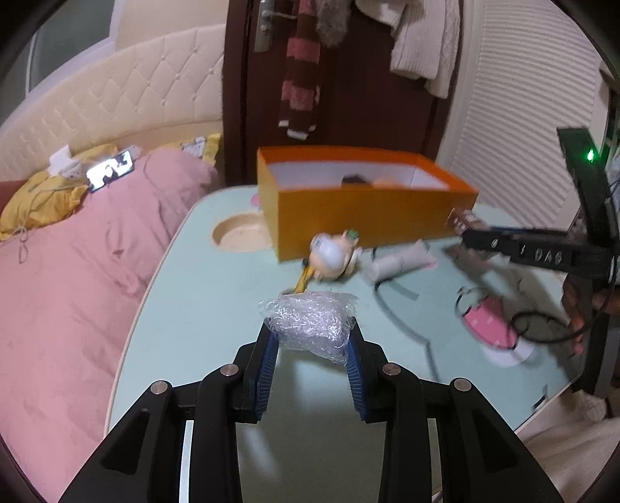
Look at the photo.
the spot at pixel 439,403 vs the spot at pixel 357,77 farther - The spot at pixel 357,77
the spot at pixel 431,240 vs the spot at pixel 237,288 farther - The spot at pixel 431,240
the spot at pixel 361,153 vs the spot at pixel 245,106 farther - The spot at pixel 245,106
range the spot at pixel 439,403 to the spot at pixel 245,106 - 0.798 meters
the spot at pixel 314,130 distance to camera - 0.662 meters
